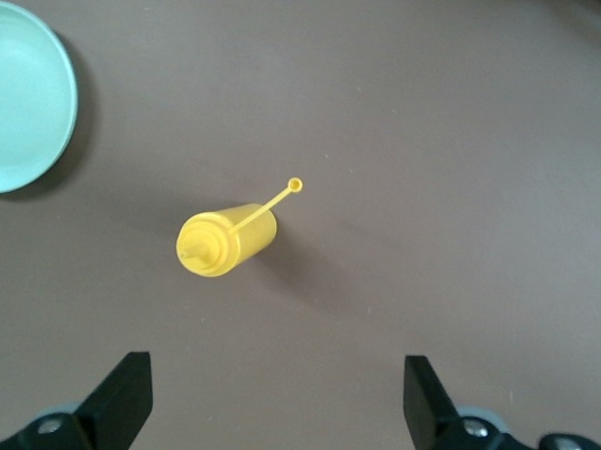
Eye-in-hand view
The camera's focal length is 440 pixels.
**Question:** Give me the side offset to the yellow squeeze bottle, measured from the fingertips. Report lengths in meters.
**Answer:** left 0.053 metres

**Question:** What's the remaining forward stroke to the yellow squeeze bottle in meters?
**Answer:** approx. 0.141 metres

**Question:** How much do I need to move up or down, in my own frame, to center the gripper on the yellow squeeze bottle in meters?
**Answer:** up 0.021 metres

